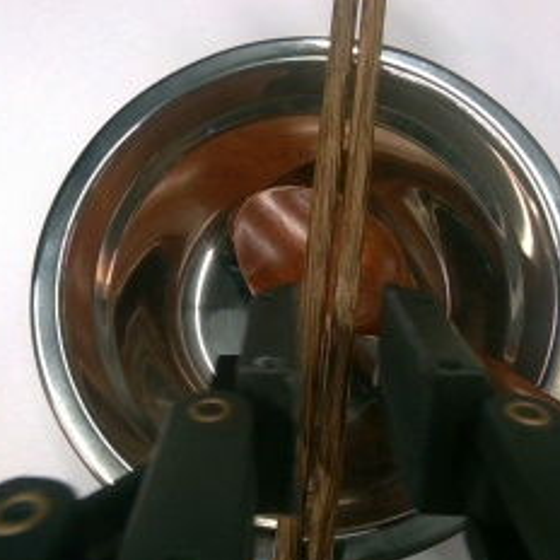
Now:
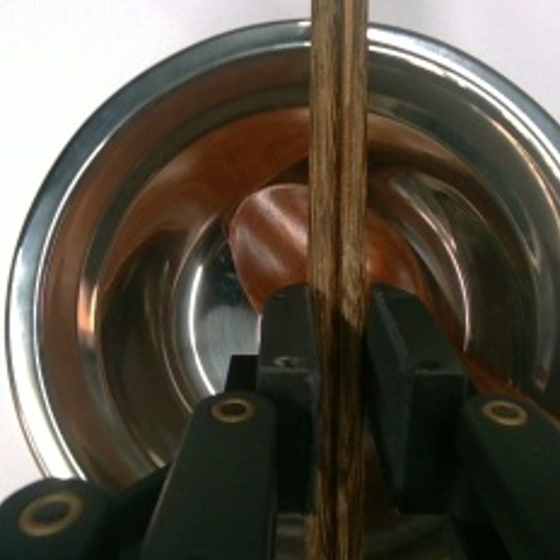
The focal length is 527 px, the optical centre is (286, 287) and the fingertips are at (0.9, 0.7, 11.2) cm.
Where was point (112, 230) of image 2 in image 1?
[125, 223]
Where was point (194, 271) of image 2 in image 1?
[199, 262]
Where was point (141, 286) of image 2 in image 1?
[150, 274]
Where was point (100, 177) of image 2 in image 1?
[116, 173]
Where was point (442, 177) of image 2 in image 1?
[433, 185]
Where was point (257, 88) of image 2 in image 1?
[263, 96]
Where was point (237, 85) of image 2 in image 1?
[245, 93]
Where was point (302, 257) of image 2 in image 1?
[301, 252]
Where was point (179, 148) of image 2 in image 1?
[190, 149]
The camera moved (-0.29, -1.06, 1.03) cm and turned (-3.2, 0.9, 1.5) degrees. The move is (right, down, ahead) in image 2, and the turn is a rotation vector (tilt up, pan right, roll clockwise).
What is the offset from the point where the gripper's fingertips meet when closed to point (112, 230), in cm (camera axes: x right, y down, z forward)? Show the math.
In image 1: (125, 223)
Lens distortion: small
With the camera's turn undone = (125, 223) rotated by (3.2, -0.9, -1.5) degrees = (113, 197)
Disparity in y = 197 − 230 = -33 px
Pixels from centre = 197 − 287 = -90 px
Depth = (focal length × move down − pixels from centre × move ahead) ÷ disparity = (527 × (-1.06) − (-90) × 1.03) ÷ (-33) = (-558.62 − (-92.7)) ÷ (-33) = -465.92 ÷ (-33) = 14.1 cm
Right of the camera = (x − centre x) × depth ÷ focal length = (112 − 286) × 14.1 ÷ 527 = -4.7 cm
Down from the camera = (y − centre y) × depth ÷ focal length = (230 − 287) × 14.1 ÷ 527 = -1.5 cm
Offset = (right, down, depth) − fingertips = (-4.7, -1.5, 14.1) − (0.9, 0.7, 11.2) = (-5.6, -2.2, 2.9) cm
Between the fingers? no
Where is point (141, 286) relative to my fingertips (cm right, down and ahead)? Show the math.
In image 1: (150, 274)
Lens distortion: small
With the camera's turn undone = (150, 274) rotated by (3.2, -0.9, -1.5) degrees = (140, 248)
Disparity in y = 248 − 286 = -38 px
Pixels from centre = 248 − 287 = -39 px
Depth = (focal length × move down − pixels from centre × move ahead) ÷ disparity = (527 × (-1.06) − (-39) × 1.03) ÷ (-38) = (-558.62 − (-40.17)) ÷ (-38) = -518.45 ÷ (-38) = 13.6 cm
Right of the camera = (x − centre x) × depth ÷ focal length = (141 − 286) × 13.6 ÷ 527 = -3.7 cm
Down from the camera = (y − centre y) × depth ÷ focal length = (286 − 287) × 13.6 ÷ 527 = 0.0 cm
Offset = (right, down, depth) − fingertips = (-3.7, 0.0, 13.6) − (0.9, 0.7, 11.2) = (-4.6, -0.7, 2.4) cm
Between the fingers? no
